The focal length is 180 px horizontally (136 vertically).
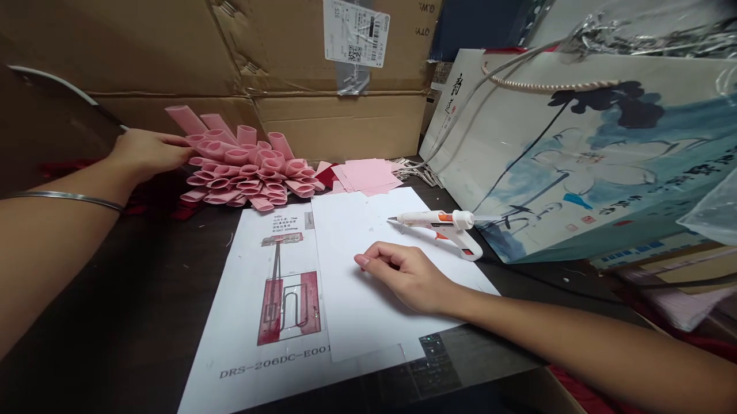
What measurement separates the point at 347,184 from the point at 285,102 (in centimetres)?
20.6

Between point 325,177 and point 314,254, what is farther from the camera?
point 325,177

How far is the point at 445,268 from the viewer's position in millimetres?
257

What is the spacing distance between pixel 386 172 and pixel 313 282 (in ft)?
0.991

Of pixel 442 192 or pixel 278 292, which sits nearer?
pixel 278 292

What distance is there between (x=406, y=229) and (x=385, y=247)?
0.356 feet

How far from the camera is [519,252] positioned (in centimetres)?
23.9

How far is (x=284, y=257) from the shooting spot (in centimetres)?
25.8

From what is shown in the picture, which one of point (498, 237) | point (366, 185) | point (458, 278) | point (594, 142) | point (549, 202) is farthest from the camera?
point (366, 185)

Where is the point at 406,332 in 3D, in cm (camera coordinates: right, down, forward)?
(4.1, 17.6, 19.6)

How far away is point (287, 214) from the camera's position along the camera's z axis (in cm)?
32.2

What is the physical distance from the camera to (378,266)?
189mm

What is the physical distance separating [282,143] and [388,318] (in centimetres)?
37.5

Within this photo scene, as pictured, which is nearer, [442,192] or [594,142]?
[594,142]

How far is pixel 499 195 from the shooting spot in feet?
0.861

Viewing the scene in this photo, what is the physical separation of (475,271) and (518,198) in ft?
0.465

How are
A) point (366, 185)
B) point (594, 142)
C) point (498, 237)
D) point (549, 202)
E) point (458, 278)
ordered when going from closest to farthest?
point (594, 142) < point (549, 202) < point (458, 278) < point (498, 237) < point (366, 185)

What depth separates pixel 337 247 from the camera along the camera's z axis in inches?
10.77

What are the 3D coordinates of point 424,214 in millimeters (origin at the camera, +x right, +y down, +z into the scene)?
(76, 12, 250)

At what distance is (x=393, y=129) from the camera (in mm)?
429

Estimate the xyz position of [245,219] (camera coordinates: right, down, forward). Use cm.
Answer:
(-20.5, 2.6, 30.8)

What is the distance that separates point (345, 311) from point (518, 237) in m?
0.245

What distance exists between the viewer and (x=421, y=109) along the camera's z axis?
0.427m
